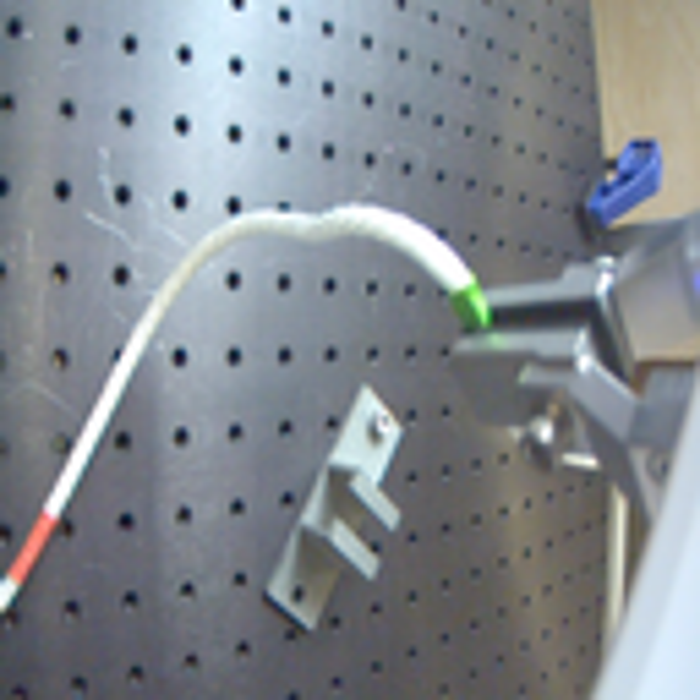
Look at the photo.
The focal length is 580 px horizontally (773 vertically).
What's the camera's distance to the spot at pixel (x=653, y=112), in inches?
~36.3in.
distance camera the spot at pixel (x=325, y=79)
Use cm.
~27.3cm.
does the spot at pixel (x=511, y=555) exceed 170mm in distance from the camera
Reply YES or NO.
YES.
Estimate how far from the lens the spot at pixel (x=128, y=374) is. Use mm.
~204mm.
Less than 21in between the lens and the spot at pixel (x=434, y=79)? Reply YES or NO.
YES.
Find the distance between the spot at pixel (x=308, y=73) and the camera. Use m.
~0.268m.
